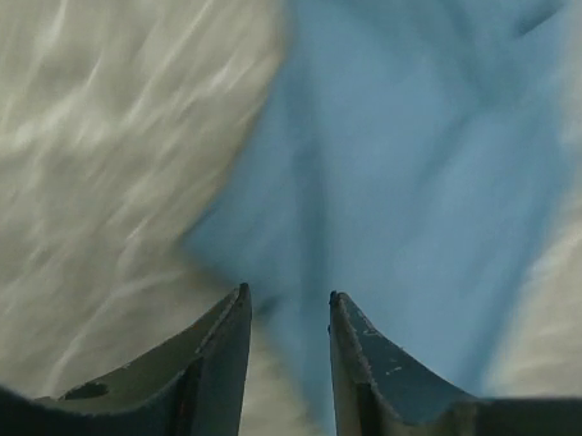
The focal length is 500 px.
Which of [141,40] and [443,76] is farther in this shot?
[443,76]

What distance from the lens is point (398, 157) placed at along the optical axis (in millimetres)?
292

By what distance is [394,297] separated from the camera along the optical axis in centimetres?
29.7

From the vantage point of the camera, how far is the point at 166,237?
218 mm

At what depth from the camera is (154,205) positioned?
8.42 inches

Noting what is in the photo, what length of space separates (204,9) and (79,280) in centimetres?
12.5

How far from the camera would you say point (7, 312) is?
18.6 cm

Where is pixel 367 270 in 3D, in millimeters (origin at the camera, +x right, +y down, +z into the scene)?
(44, 30, 284)

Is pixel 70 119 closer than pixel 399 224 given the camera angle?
Yes

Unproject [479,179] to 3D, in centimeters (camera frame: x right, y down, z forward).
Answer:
(12.7, -2.6, 33.5)

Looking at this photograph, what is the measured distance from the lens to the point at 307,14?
25.1 centimetres

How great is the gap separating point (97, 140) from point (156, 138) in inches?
0.93

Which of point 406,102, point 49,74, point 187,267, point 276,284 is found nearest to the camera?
point 49,74

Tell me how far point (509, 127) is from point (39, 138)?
0.298 metres

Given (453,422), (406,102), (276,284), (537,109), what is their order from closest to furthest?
(453,422)
(276,284)
(406,102)
(537,109)

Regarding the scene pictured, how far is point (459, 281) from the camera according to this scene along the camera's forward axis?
33.1 centimetres

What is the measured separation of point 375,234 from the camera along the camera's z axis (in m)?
0.285

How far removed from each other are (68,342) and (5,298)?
2.9cm

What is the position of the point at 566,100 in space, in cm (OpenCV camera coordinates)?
(21.8, -9.3, 39.1)

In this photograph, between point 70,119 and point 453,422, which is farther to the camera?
point 70,119

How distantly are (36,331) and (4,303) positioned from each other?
16 millimetres

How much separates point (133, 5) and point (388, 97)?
14.3 centimetres

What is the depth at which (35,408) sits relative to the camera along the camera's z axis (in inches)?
1.55
